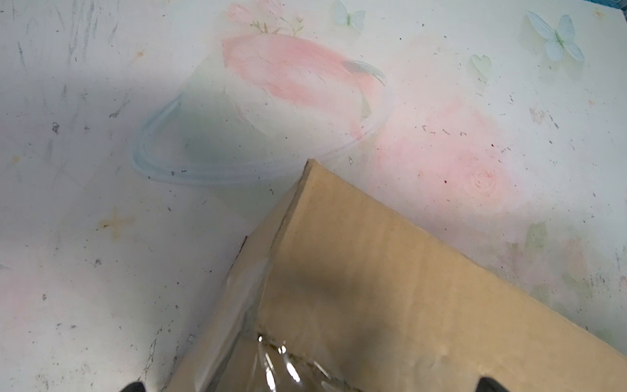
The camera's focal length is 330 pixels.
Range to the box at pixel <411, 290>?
approx. 12.9 centimetres
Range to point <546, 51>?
approx. 51.5 centimetres
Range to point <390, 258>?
approx. 12.9 centimetres
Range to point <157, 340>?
approx. 24.4 centimetres
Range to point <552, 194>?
approx. 43.5 centimetres
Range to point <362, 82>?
approx. 37.6 centimetres
